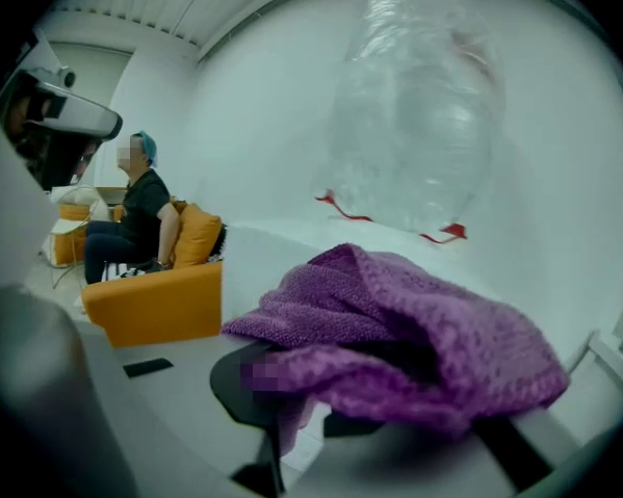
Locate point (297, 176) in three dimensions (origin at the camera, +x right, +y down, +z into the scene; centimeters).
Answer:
(-5.2, -26.7, 54.4)

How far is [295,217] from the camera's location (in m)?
0.57

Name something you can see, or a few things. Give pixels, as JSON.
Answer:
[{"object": "cloth", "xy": [401, 332]}]

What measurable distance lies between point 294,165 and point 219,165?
24.56 inches

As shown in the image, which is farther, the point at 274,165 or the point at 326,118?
the point at 274,165

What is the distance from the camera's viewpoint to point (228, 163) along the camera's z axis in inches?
31.00

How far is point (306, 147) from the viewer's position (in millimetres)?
513

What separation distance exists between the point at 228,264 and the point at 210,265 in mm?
549

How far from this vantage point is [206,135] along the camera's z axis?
0.97 metres

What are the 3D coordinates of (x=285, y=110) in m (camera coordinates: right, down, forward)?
(-0.122, -0.605, 0.548)

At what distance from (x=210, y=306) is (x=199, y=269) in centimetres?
17.6

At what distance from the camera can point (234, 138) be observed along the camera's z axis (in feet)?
2.47

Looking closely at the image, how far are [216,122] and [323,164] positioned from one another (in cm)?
108.8

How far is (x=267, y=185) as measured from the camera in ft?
2.07

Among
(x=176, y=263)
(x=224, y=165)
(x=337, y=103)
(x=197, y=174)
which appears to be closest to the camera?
(x=337, y=103)

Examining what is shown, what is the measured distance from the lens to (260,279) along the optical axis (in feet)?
0.49

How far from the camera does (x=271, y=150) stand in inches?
23.71

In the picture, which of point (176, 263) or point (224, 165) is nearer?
point (176, 263)
